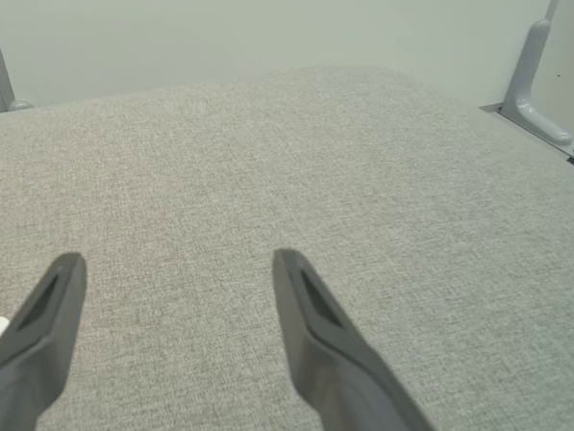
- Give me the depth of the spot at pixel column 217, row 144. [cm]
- Estimated at 31.6 centimetres.
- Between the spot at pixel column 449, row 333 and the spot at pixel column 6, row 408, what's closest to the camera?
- The spot at pixel column 6, row 408 is the nearer one.
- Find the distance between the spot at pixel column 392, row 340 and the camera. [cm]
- About 20.8 centimetres.
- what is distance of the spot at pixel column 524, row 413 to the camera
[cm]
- It's about 19.2 centimetres away.
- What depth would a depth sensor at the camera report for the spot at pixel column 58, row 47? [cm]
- Somewhere near 60.8 centimetres.
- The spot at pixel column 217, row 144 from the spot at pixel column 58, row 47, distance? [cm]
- I'd say 43.9 centimetres.
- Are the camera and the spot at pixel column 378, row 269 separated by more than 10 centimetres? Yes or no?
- yes
